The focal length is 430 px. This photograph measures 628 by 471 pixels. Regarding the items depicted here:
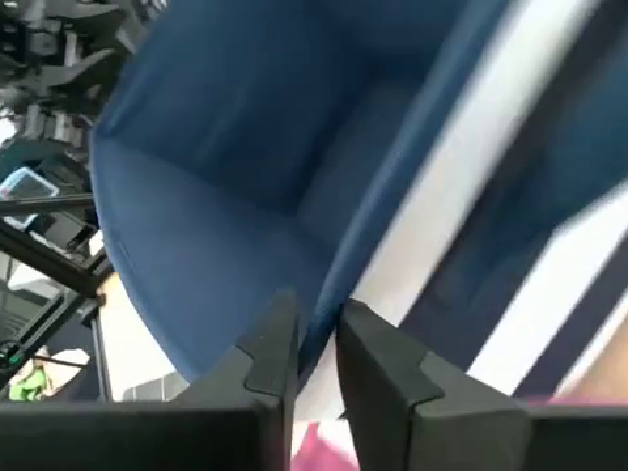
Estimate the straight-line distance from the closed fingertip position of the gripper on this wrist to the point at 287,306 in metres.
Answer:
0.017

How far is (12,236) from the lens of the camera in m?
0.625

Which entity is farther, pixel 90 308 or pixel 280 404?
pixel 90 308

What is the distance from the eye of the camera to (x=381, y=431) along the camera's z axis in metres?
0.072

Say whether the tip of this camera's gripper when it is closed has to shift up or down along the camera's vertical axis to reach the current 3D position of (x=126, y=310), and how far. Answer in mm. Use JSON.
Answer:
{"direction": "down", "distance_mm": 102}

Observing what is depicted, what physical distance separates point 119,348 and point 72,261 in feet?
0.674

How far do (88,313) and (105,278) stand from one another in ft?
0.232

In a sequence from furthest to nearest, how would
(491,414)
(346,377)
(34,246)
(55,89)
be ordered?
(34,246) → (55,89) → (346,377) → (491,414)

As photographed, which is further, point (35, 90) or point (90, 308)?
point (90, 308)

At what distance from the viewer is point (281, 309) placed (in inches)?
3.62

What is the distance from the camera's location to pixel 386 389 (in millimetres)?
69

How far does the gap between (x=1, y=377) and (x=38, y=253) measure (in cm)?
27.5

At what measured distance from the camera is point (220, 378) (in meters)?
0.062

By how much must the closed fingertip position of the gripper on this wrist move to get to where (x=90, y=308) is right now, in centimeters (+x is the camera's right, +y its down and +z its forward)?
(-39.3, 10.9, 60.1)

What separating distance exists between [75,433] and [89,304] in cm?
79.8

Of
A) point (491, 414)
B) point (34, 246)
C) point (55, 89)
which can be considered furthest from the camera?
point (34, 246)

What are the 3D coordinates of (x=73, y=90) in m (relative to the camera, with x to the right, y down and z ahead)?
(-0.226, -0.136, 0.379)

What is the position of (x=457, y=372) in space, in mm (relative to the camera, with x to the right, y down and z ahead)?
(22, 22, 69)

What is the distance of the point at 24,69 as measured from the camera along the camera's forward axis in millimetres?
380

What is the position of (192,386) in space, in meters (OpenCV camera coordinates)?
(-0.018, 0.022, 0.060)

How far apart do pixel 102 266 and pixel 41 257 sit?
0.344 ft

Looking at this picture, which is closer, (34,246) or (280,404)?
(280,404)

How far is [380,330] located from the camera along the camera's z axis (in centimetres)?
8.4

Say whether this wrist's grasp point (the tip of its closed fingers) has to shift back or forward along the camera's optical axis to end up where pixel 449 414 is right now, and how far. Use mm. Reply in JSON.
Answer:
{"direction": "back", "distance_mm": 57}

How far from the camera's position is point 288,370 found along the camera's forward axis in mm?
68

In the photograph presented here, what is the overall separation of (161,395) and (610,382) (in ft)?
1.449

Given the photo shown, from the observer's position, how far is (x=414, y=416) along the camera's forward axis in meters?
0.059
